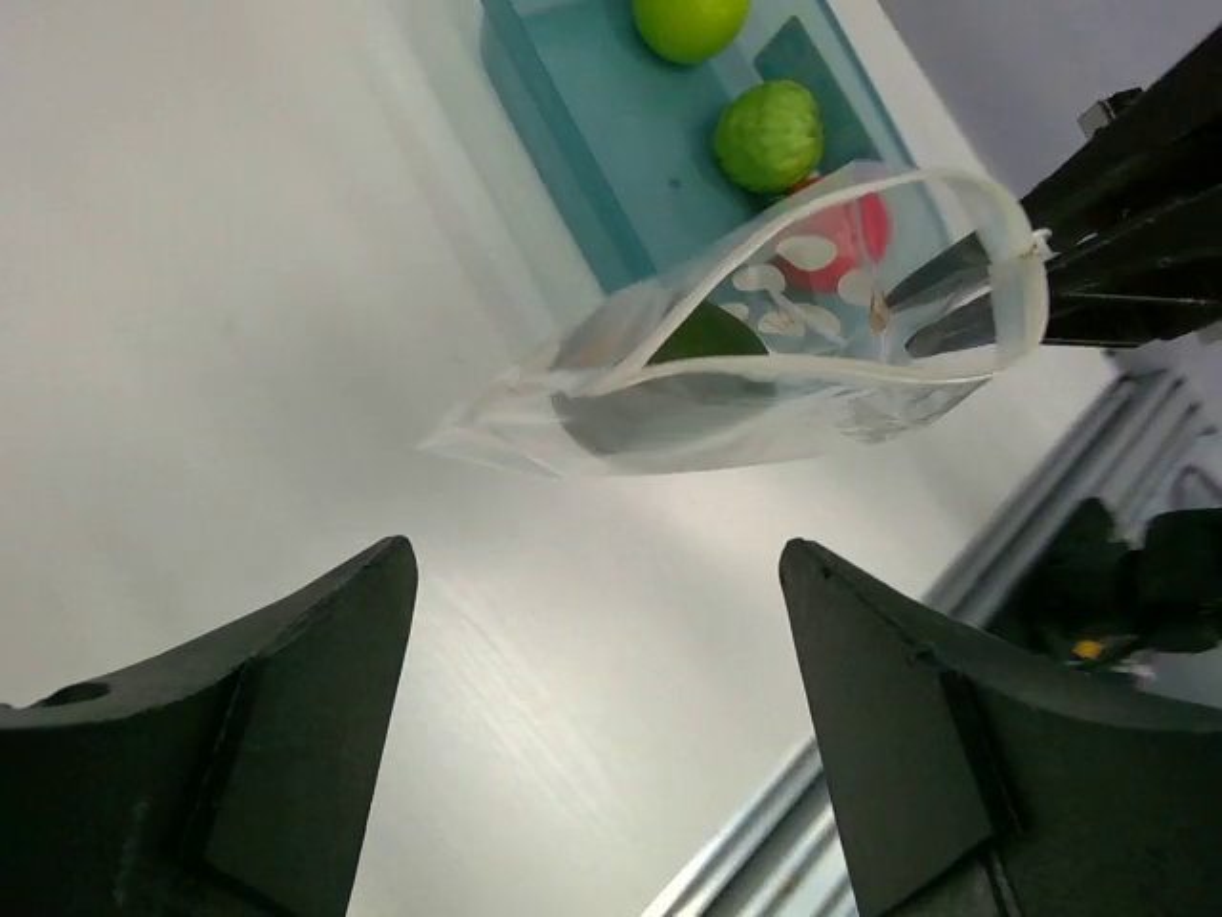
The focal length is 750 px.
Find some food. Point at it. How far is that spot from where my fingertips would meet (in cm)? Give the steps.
Where the fingertips would meet: pixel (604, 562), depth ≈ 14.9 cm
Food: pixel (770, 132), depth ≈ 48.7 cm
Forward = object depth − fingertip depth = 48.7 − 14.9 = 33.8 cm
Right of the fingertips ≈ 10.5 cm
Down from the fingertips ≈ -23.8 cm
Straight-line distance = √(forward² + right² + down²) = √(33.8² + 10.5² + (-23.8)²) = 42.7 cm
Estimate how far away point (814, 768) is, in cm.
47.5
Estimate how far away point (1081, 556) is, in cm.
57.8
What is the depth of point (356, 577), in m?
0.12
